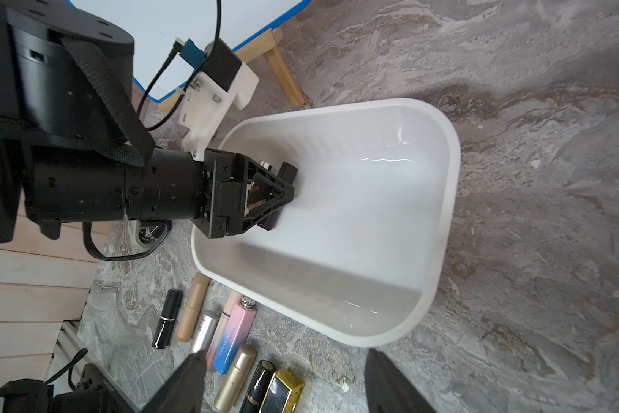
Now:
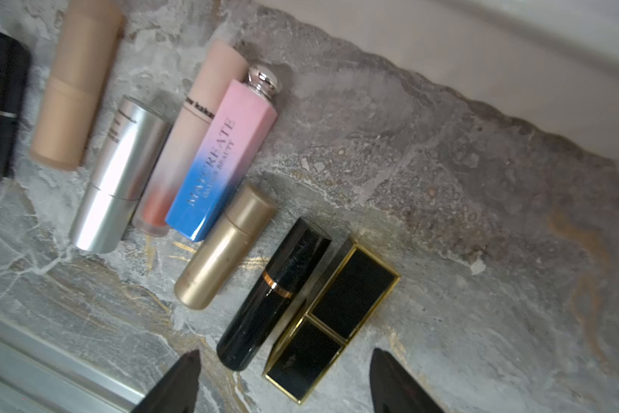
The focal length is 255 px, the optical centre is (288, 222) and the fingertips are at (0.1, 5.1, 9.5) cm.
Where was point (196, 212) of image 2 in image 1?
[222, 360]
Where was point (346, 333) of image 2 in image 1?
out of view
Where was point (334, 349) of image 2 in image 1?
out of view
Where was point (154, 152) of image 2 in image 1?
[213, 332]
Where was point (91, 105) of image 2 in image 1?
[196, 313]
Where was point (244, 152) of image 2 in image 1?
[238, 332]
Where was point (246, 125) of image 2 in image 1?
[238, 321]
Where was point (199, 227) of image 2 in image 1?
[223, 367]
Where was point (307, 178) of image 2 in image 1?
[269, 339]
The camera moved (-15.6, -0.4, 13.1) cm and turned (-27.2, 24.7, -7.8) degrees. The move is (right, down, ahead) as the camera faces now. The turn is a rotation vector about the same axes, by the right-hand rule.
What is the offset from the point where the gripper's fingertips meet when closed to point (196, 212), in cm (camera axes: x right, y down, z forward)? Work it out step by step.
In image 1: (222, 360)
Lens distortion: small
Corrected for the turn = (222, 360) rotated by (27.2, -24.7, 7.8) degrees = (86, 222)
Shift in x = 86 - 196 = -110 px
Pixels from centre = 86 - 288 = -202 px
Depth = (focal length · move right - pixels from centre · move ahead) / shift = (255 · (-15.6) - (-202) · 13.1) / (-110) = (-3978 - (-2646.2)) / (-110) = -1331.8 / (-110) = 12.1 cm
Right of the camera = (x - centre x) · depth / focal length = (196 - 288) · 12.1 / 255 = -4.4 cm
Down from the camera = (y - centre y) · depth / focal length = (212 - 222) · 12.1 / 255 = -0.5 cm
From the fingertips = (right, down, depth) - fingertips = (-4.4, -0.5, 12.1) - (0.1, 5.1, 9.5) = (-4.5, -5.6, 2.6) cm
If I closed now, would that point be between the fingertips? no
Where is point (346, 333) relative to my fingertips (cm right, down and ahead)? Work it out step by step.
In image 1: out of view, so can't triangulate
Depth by eye ≈ 11.2 cm
Right of the camera ≈ 2.6 cm
Down from the camera ≈ 4.6 cm
From the fingertips = (right, down, depth) - fingertips = (2.6, 4.6, 11.2) - (0.1, 5.1, 9.5) = (2.5, -0.5, 1.7) cm
If I closed now, would that point be between the fingertips? no
